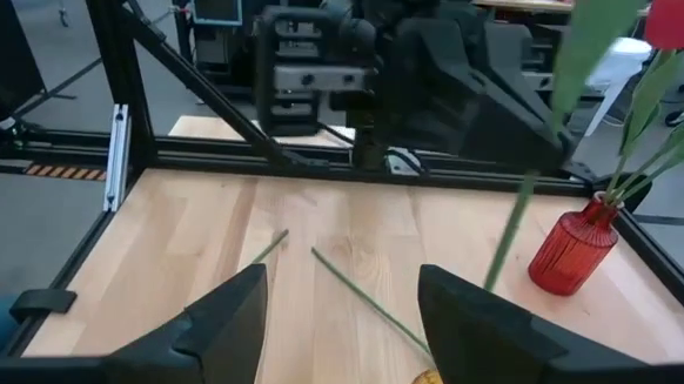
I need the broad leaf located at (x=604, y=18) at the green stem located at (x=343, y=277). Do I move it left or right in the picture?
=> left
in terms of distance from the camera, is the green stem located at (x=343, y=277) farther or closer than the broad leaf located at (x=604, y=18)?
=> farther
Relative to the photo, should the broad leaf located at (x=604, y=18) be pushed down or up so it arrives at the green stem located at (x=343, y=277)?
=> down
